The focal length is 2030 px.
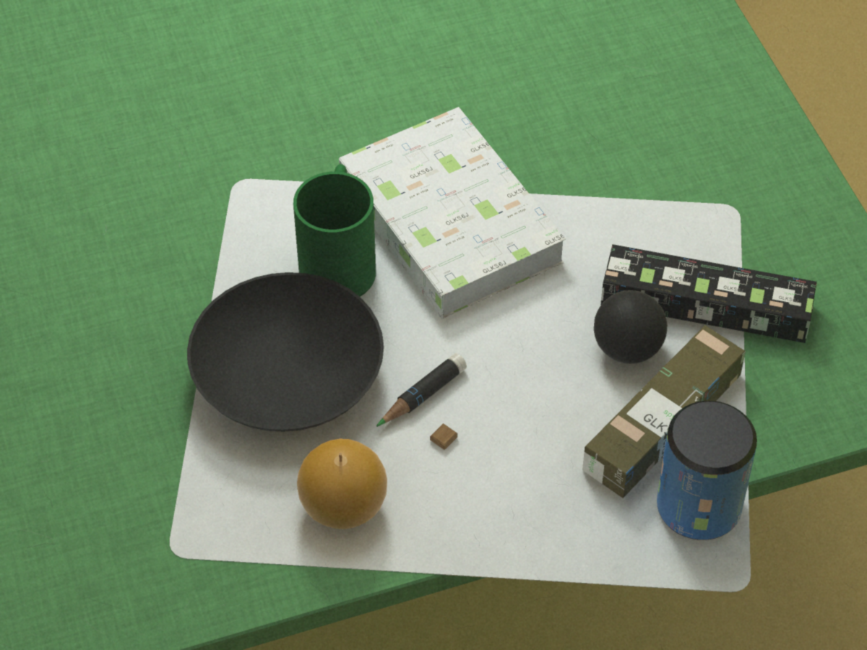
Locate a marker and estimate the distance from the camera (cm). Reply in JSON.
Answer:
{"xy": [425, 387], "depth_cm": 181.6}

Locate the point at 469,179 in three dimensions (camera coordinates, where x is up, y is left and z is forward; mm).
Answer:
(140, -34, 1943)

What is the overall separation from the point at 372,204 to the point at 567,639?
0.817 metres

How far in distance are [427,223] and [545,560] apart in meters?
0.363

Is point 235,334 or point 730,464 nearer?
point 730,464

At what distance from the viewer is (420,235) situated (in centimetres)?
190.0

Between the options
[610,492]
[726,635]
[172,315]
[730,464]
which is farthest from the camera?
[726,635]

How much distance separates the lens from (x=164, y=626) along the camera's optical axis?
5.538 feet

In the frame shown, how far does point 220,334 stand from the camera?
72.82 inches

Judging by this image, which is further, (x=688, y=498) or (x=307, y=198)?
(x=307, y=198)

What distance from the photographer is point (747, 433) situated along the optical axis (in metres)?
1.672

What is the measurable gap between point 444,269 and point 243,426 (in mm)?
238

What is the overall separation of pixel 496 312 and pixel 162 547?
38.7 centimetres

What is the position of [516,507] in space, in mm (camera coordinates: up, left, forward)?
(-158, -72, 1758)

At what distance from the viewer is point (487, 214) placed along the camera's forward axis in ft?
6.285

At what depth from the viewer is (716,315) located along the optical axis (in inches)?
73.47

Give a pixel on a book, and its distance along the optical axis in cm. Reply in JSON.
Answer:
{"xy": [454, 212], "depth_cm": 191.7}

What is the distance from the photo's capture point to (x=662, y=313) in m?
1.822

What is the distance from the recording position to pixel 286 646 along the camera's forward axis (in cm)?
244.7
